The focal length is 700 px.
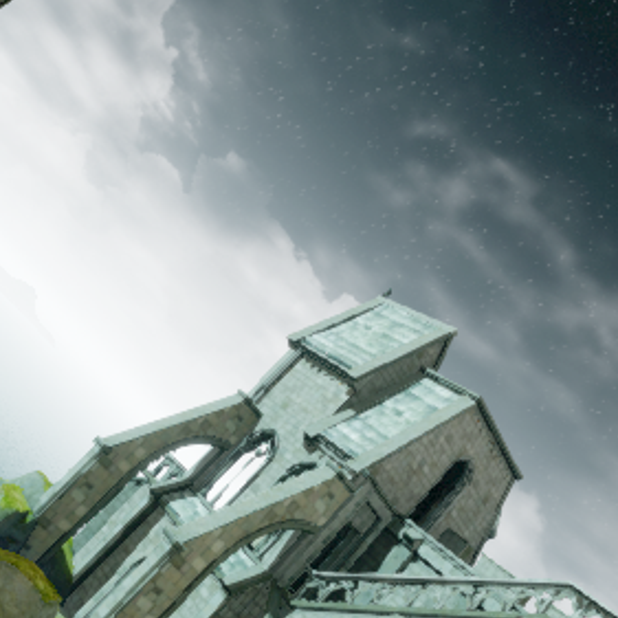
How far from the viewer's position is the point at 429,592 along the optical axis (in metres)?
28.2

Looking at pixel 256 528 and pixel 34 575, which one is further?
pixel 256 528

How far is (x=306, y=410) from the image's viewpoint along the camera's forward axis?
33027mm

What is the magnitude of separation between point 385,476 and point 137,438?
417 inches

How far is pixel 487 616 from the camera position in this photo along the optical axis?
2397 centimetres

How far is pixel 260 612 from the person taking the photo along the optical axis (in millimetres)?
27013

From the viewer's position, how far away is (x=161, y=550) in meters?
24.4

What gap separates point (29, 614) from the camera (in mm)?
16788

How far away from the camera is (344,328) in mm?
36590

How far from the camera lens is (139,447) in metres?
30.6

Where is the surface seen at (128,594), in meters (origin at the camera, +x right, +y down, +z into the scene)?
(-6.08, 9.32, 23.88)

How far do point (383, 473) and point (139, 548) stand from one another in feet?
35.8

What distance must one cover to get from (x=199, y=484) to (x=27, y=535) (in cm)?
766

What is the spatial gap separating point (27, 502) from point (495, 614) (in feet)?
60.0

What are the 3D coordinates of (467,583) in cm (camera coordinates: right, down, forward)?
(518, 908, 2505)

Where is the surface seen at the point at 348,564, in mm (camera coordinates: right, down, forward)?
(1449, 10242, 30019)

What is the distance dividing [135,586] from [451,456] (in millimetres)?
14956

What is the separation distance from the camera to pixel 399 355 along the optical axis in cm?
3334

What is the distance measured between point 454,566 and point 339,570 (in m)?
4.62
